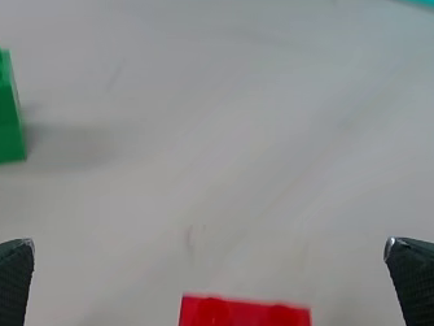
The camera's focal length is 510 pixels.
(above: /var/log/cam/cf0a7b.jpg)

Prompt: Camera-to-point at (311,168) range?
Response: 0.217 m

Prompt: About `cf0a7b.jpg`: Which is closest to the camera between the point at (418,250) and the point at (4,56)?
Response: The point at (418,250)

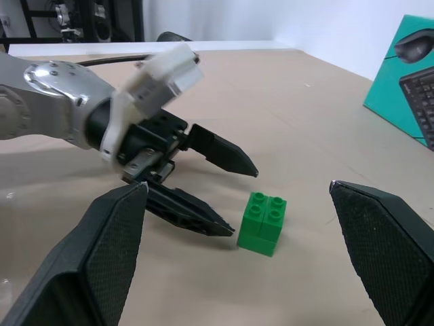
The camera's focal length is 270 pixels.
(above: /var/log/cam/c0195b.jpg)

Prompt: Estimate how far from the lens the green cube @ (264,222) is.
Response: 0.195 m

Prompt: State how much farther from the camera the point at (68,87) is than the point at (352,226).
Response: 0.122 m

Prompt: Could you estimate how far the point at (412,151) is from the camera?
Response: 0.381 m

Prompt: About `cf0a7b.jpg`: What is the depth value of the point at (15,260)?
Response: 0.087 m

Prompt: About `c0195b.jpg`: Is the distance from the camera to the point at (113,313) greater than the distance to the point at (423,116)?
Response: No

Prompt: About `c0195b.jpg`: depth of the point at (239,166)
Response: 0.260 m

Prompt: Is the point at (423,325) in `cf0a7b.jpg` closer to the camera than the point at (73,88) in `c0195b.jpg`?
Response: Yes

